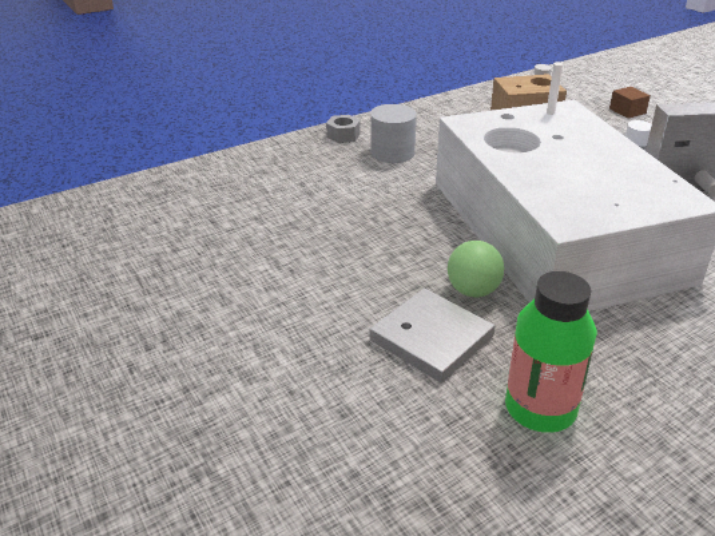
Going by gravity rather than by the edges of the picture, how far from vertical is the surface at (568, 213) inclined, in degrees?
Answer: 90
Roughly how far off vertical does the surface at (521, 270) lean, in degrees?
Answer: 0
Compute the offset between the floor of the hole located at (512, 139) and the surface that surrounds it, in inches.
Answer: 0.7
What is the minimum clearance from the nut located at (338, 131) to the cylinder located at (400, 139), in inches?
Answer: 0.9
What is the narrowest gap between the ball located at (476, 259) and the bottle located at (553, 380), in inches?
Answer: 3.0
